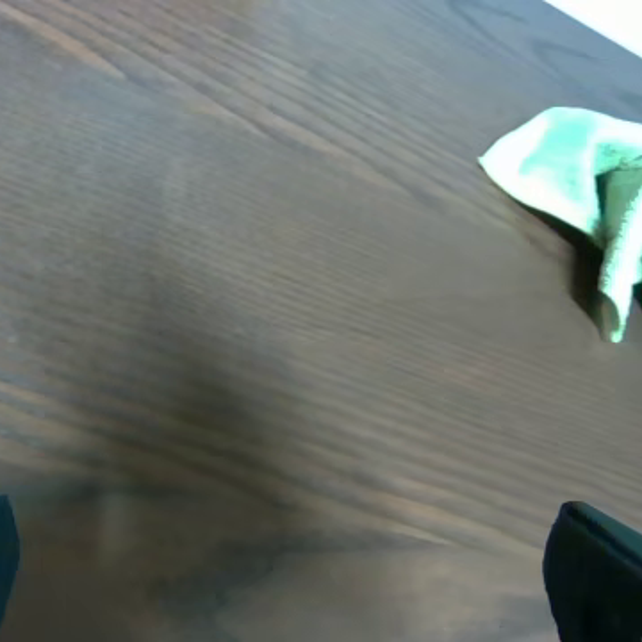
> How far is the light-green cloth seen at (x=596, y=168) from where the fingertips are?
37 centimetres
